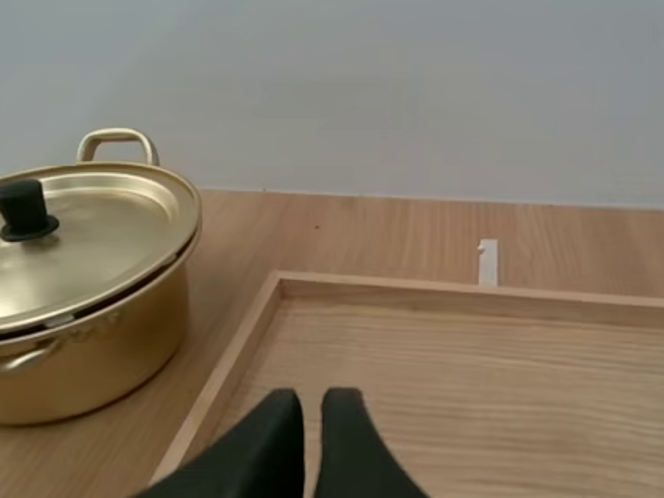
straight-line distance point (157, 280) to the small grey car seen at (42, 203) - no small grey car visible
